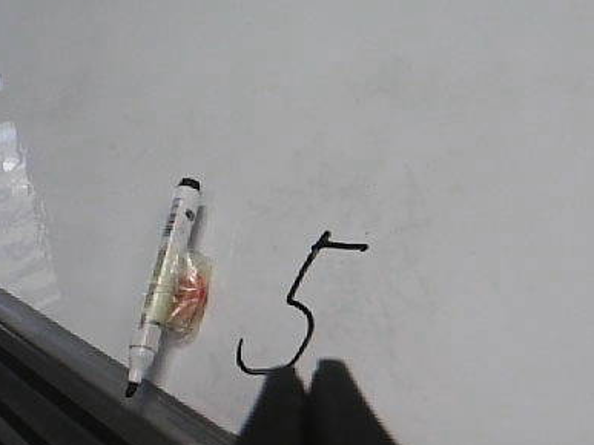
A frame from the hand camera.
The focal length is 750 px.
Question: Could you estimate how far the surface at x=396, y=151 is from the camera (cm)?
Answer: 39.2 cm

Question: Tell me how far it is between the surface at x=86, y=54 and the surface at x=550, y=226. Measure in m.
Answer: 0.461 m

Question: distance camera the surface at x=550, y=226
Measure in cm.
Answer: 32.1 cm

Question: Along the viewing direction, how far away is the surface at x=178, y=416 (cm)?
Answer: 39.1 cm

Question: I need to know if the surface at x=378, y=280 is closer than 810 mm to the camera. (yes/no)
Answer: Yes

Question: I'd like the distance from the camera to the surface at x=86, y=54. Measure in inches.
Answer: 25.6 in

